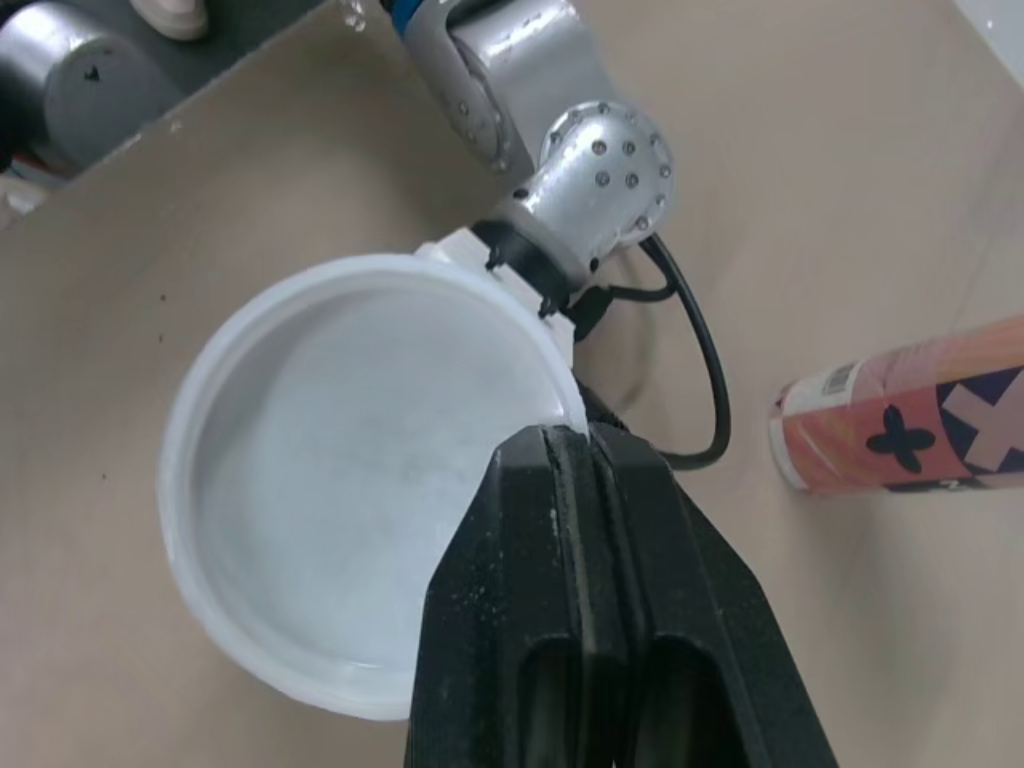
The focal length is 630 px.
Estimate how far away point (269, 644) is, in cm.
9.0
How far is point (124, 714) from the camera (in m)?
0.194
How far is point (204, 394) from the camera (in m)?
0.089
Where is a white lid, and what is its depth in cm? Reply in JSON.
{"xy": [343, 415], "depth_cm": 10.3}
